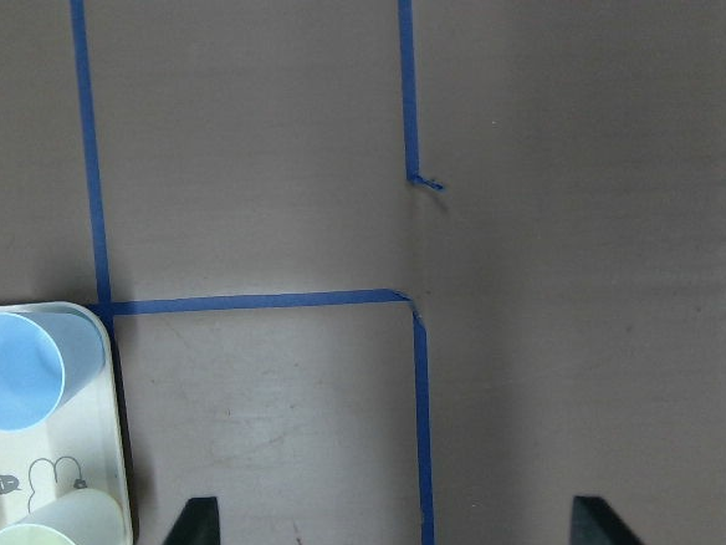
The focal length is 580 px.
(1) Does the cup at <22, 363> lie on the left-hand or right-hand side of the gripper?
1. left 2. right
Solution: 1.
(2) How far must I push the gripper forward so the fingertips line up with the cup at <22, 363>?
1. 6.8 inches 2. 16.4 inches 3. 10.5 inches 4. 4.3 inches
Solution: 3.
